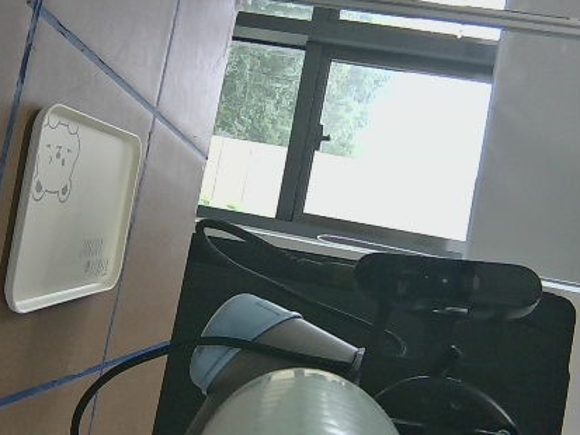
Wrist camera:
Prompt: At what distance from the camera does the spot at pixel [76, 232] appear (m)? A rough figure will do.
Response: 0.79 metres

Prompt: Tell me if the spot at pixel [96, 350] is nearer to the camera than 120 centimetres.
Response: yes

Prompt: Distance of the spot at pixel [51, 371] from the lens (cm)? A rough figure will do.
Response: 79 centimetres

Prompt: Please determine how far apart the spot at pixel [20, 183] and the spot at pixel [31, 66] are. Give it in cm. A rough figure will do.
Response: 11 centimetres

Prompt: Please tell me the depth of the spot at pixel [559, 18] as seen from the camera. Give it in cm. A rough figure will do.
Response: 130 centimetres

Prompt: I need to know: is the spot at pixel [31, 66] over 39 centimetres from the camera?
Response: yes

